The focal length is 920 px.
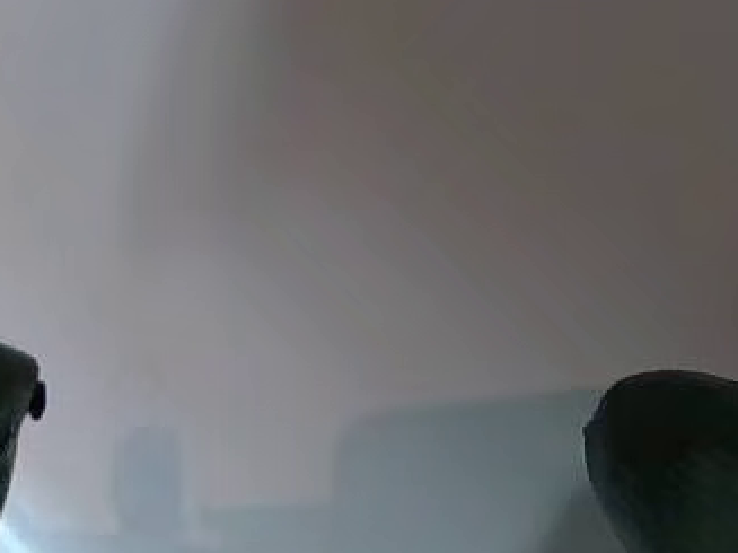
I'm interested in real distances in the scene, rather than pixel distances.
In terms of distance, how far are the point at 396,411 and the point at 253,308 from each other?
0.095 ft

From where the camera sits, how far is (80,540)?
162mm

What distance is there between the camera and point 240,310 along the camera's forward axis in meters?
0.144

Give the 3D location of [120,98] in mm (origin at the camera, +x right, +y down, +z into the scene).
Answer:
(-43, -31, 157)

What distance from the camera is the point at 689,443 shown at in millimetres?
86

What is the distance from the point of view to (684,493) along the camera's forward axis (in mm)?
86

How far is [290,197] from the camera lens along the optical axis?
136 millimetres

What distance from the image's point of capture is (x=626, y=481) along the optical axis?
0.095 m

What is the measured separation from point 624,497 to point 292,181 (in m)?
0.066

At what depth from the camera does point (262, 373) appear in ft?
0.461

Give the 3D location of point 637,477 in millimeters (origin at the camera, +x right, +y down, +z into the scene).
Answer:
(26, 20, 93)

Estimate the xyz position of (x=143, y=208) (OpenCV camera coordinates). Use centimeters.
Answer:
(-4.0, -1.2, 15.7)

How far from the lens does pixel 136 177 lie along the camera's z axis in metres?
0.157

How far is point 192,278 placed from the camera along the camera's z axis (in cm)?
15.2
